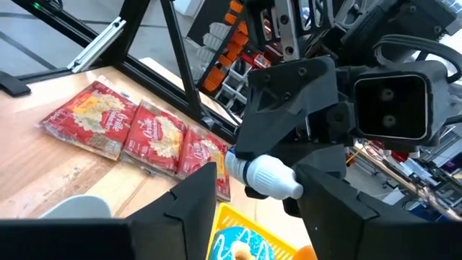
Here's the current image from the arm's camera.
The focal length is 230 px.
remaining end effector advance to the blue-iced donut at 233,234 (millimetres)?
roughly 119 millimetres
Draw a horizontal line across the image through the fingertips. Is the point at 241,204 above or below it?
below
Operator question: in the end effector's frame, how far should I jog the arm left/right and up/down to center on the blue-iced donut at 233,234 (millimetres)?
9 millimetres left / 156 millimetres down
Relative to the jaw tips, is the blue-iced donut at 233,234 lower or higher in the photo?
lower
